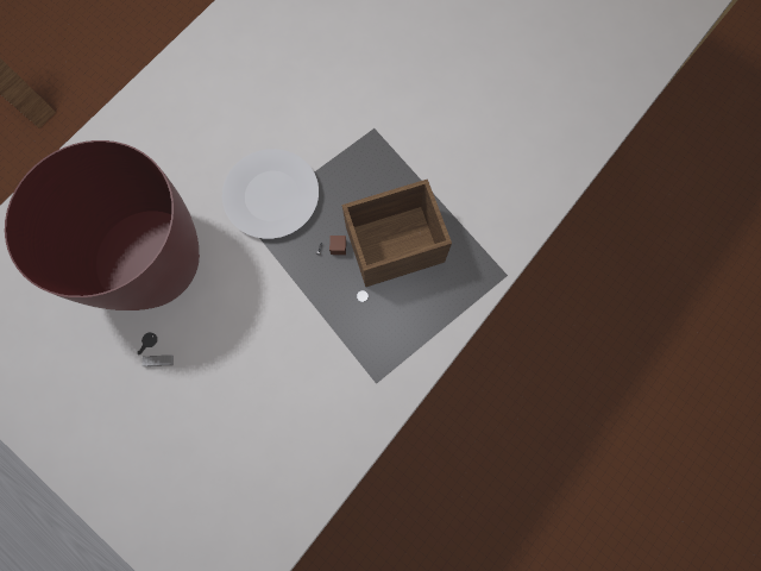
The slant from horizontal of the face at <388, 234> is 0°.
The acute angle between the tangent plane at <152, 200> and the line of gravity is 14°.
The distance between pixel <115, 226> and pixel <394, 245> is 0.53 metres.
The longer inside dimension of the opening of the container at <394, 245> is 0.14 metres.
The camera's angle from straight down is 15°.
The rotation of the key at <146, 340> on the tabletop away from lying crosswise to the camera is 55°.
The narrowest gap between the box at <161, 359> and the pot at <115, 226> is 0.08 metres.
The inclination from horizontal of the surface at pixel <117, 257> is 0°.
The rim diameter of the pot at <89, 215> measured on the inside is 0.25 metres.
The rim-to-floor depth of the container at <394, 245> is 0.10 metres.
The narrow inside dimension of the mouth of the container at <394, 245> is 0.11 metres.
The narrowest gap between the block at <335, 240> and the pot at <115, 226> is 0.23 metres.
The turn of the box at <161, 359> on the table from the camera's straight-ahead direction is 88°.
